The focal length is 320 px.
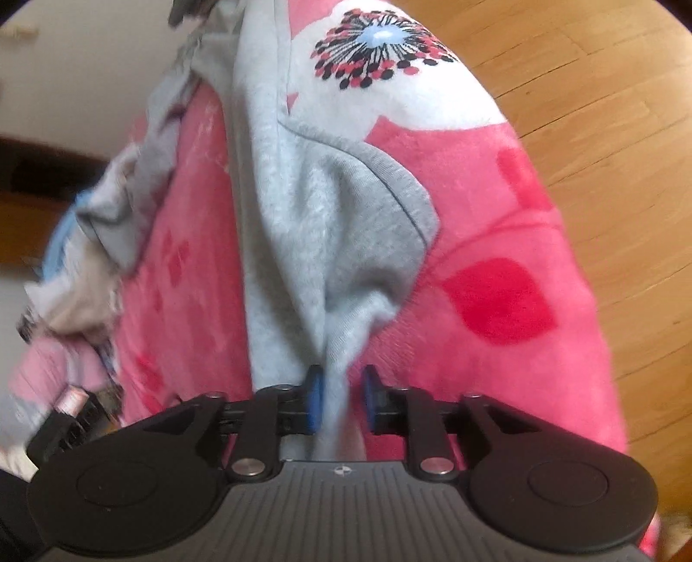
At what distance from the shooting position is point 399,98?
0.599 ft

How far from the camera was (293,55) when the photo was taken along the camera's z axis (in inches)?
9.78

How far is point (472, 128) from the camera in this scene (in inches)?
6.65

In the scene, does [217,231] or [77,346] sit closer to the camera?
[217,231]

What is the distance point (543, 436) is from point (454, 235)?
124mm

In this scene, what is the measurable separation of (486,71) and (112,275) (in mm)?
1043

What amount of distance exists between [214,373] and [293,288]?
196 mm

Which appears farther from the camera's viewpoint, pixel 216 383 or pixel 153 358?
pixel 153 358

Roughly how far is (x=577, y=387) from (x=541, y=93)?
75.0cm

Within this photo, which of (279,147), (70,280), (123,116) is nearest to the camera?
(279,147)

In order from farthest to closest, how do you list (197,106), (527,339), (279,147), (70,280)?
1. (70,280)
2. (197,106)
3. (279,147)
4. (527,339)

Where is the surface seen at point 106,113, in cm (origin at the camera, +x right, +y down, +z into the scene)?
(-145.3, -110.5, 130.2)

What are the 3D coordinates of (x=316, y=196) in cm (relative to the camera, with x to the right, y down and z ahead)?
(-1.7, -6.1, 19.0)

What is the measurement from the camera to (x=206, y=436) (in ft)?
0.230

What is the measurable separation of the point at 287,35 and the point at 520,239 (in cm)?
31.5

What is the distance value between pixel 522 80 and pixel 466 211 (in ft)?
2.384

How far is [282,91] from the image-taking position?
0.238 metres

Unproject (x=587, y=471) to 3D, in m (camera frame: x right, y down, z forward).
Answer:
(0.053, 0.039, 0.047)

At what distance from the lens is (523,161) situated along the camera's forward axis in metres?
0.163

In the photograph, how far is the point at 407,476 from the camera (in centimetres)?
5.8

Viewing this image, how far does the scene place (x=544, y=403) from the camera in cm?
13.3

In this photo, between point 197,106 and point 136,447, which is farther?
point 197,106

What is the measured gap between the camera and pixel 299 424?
0.088 meters
